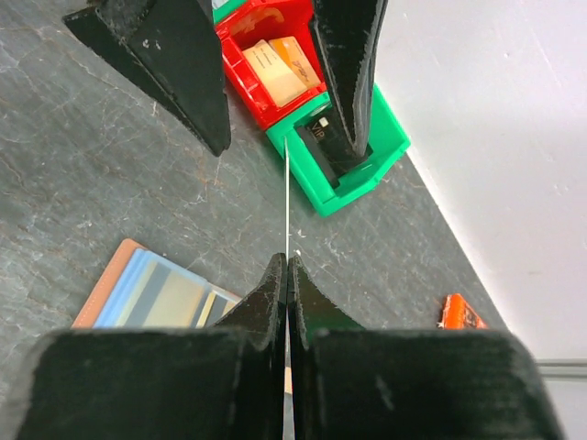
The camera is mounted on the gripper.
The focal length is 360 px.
The spot at (508, 101) appears at a camera distance of 55.7 cm.
The scene depth at the spot at (415, 105) is 63.6 cm.
Judging by eye, the spot at (25, 237) is 25.6 cm from the camera.
The spot at (548, 111) has a depth from the camera of 53.5 cm.
The image puts the spot at (298, 125) at a depth of 44.4 cm.
The distance from the camera to the spot at (153, 236) is 31.6 cm.
Measured in 3D, the distance from the spot at (25, 237) to the spot at (415, 105) is 60.1 cm.
